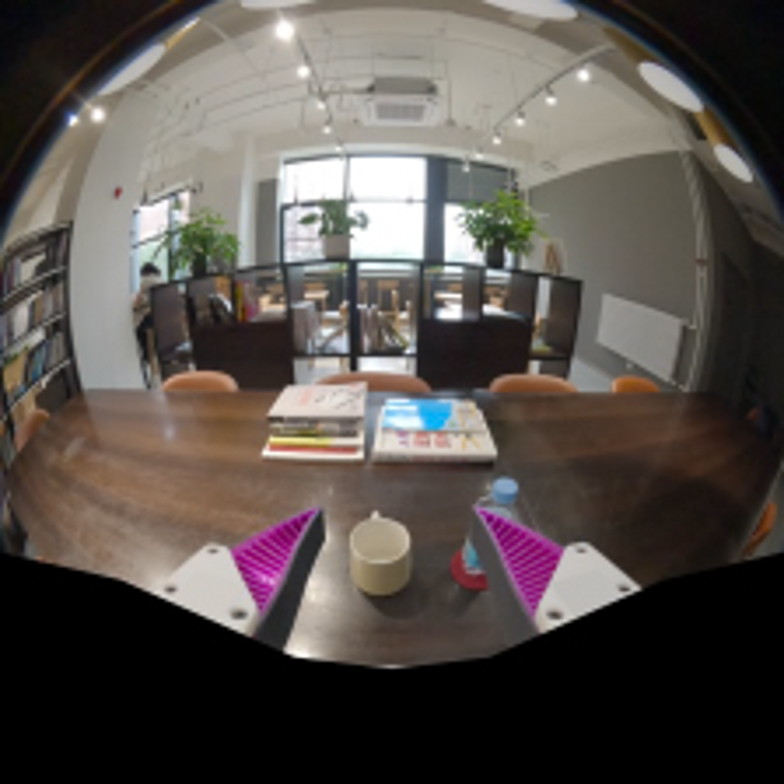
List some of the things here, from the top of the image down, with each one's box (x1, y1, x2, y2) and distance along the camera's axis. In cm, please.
1. green potted plant: [458, 189, 542, 270]; 162.7 cm
2. green potted plant: [298, 200, 368, 259]; 168.3 cm
3. green potted plant: [154, 206, 238, 280]; 150.9 cm
4. orange chair: [161, 371, 238, 392]; 103.8 cm
5. orange chair: [318, 371, 430, 392]; 106.9 cm
6. orange chair: [490, 374, 578, 396]; 107.8 cm
7. orange chair: [612, 374, 662, 392]; 111.4 cm
8. book: [270, 382, 368, 424]; 76.1 cm
9. book: [382, 399, 486, 430]; 81.1 cm
10. beige mug: [350, 511, 410, 595]; 40.0 cm
11. red coaster: [452, 550, 486, 592]; 38.3 cm

